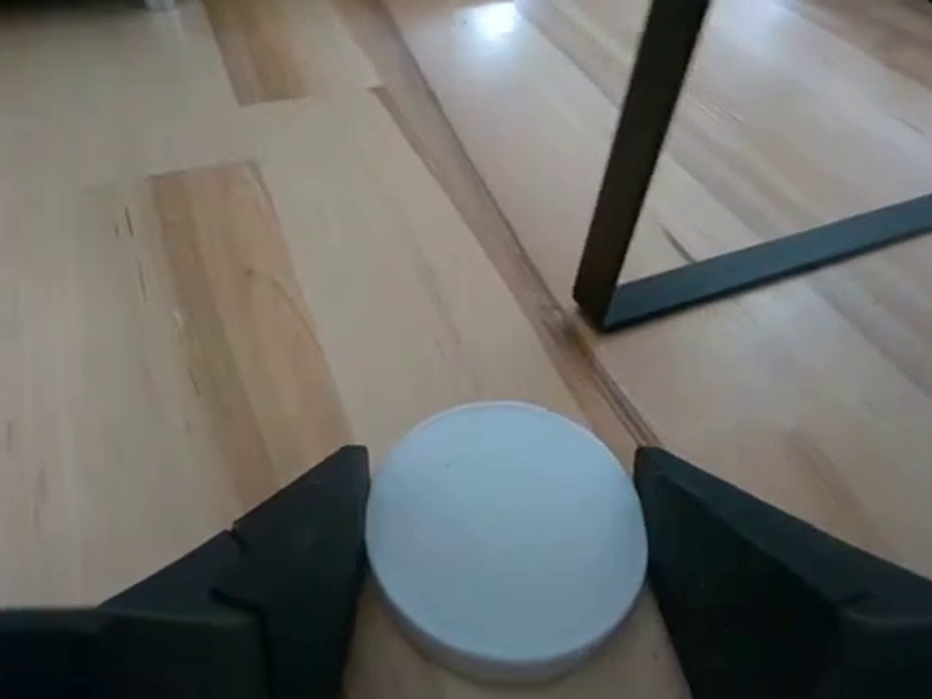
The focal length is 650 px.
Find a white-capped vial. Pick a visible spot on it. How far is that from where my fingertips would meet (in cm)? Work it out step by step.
Where the fingertips would meet: pixel (509, 470), depth ≈ 10.9 cm
White-capped vial: pixel (507, 537), depth ≈ 8.6 cm
Ahead = object depth - fingertip depth = 8.6 - 10.9 = -2.3 cm
Right of the fingertips ≈ -0.2 cm
Down from the fingertips ≈ 0.5 cm
Total distance = √(ahead² + right² + down²) = √((-2.3)² + (-0.2)² + 0.5²) = 2.4 cm
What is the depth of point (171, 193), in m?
0.14
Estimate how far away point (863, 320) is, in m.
0.12
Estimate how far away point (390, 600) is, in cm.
8.1
